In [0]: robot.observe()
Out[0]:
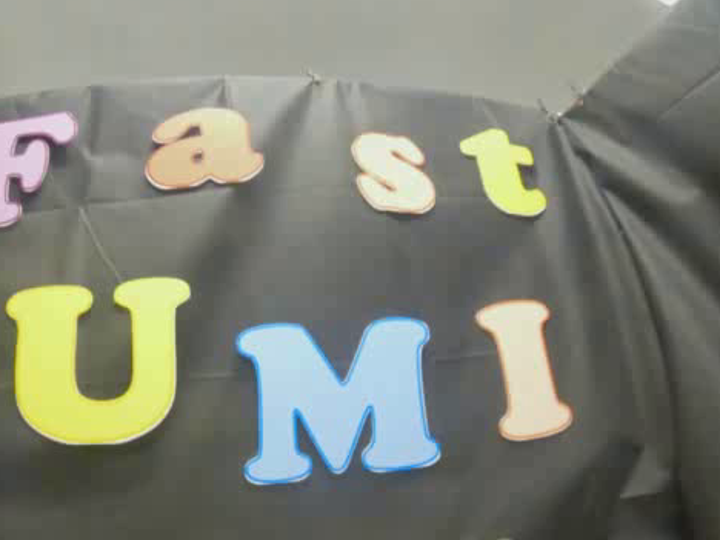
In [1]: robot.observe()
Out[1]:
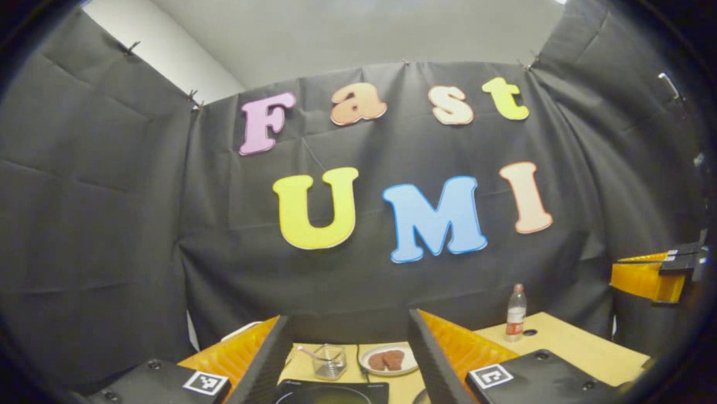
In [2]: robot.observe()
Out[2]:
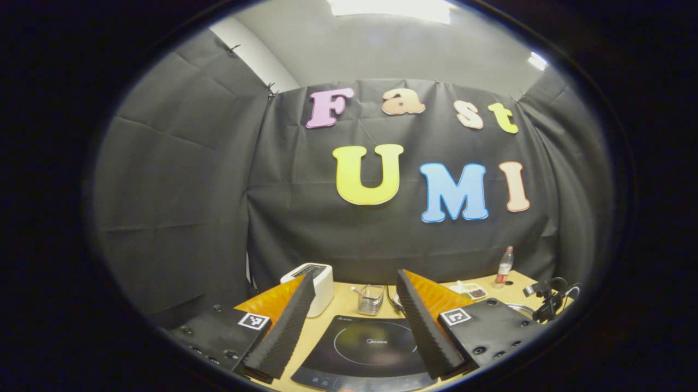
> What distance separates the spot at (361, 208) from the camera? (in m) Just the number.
0.84
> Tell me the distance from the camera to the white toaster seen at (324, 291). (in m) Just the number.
0.56
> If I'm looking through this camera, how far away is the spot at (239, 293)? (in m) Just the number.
0.67
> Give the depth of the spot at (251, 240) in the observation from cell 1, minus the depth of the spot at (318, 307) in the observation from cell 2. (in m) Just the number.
0.47
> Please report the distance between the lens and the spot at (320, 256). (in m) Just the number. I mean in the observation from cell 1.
0.94
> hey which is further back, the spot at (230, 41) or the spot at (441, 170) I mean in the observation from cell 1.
spot at (230, 41)
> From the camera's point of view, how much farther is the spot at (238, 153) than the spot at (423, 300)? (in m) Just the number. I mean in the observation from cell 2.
0.74
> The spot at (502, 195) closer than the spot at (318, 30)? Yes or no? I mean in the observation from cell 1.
yes
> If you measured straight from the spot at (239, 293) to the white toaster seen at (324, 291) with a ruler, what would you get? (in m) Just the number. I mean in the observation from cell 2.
0.54
